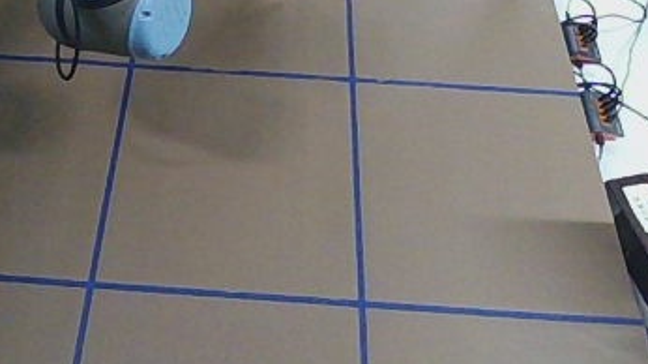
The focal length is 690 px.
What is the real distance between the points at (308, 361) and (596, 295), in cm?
43.7
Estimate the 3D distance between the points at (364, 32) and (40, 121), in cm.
61.1
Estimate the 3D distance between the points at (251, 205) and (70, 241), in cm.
28.6
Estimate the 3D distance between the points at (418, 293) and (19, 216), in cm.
61.7
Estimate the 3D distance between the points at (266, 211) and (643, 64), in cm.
86.2
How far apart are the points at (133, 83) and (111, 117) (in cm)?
7.8
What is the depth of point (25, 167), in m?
1.126
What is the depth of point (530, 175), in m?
1.122
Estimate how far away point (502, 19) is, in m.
1.313
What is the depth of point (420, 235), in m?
1.062
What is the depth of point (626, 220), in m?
1.110
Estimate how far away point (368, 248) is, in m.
1.053
